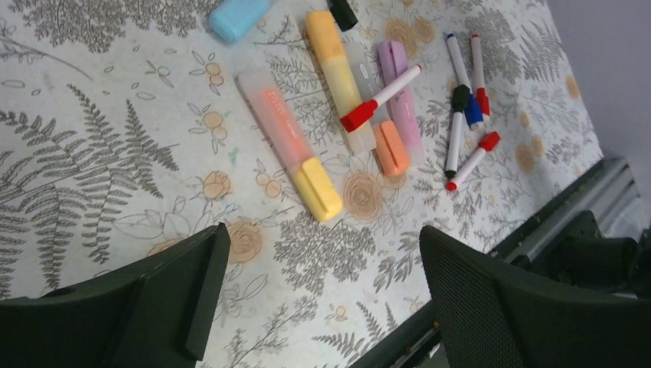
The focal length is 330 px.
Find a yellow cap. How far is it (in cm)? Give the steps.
Position in the image: (319, 195)
Opposite edges: (302, 163), (332, 217)
Size in pixels = √((332 − 302)² + (217 − 163)²) = 62 px
Physical size ≈ 4.3 cm
Depth = focal length × physical size / size in pixels = 330 × 4.3 / 62 = 22.9 cm
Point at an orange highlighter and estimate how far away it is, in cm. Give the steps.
Position in the image: (276, 120)
Opposite edges: (249, 70), (331, 218)
Size in pixels = √((331 − 249)² + (218 − 70)²) = 169 px
Physical size ≈ 11.8 cm
Depth = focal length × physical size / size in pixels = 330 × 11.8 / 169 = 23.0 cm
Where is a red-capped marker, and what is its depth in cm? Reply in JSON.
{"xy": [489, 141], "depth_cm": 35.7}
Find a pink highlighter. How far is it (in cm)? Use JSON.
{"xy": [394, 64], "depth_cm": 29.4}
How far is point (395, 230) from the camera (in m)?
0.282
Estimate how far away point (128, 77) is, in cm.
19.7
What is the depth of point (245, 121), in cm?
22.9
